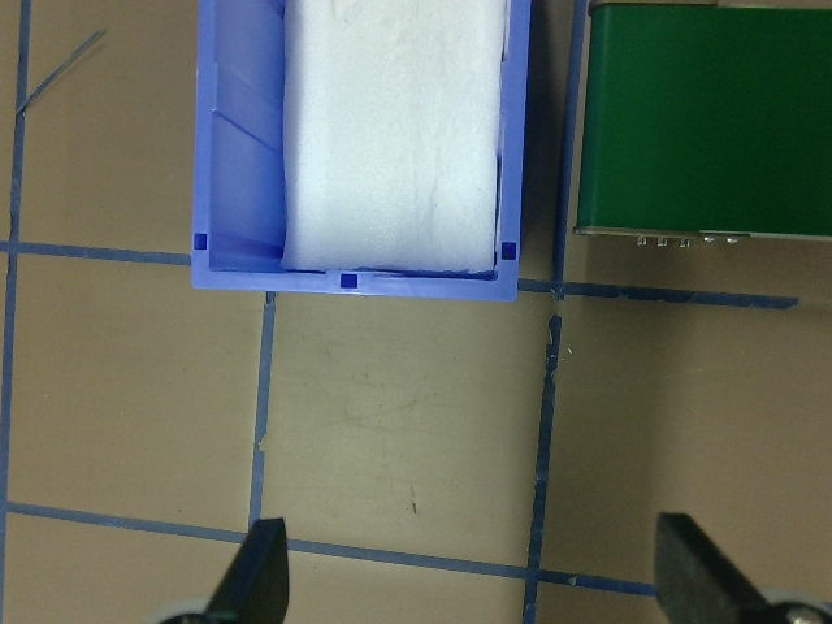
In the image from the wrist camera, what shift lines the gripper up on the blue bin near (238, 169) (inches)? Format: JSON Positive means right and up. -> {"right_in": -5.4, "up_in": 5.0}
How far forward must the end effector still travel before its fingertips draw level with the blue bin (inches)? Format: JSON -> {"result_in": 10.3}
